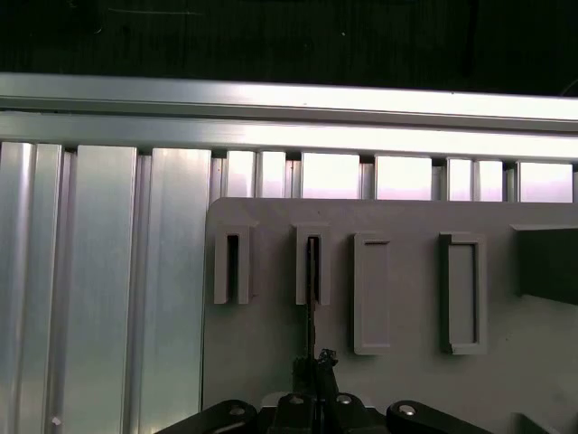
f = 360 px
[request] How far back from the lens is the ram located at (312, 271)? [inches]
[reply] ~6.3 in
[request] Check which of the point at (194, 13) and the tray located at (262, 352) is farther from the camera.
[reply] The point at (194, 13)
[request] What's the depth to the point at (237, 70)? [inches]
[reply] ~39.4 in
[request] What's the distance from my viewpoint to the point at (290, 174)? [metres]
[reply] ~0.192 m
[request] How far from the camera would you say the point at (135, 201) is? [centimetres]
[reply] ~18.8 cm
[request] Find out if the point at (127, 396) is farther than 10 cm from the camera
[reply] Yes
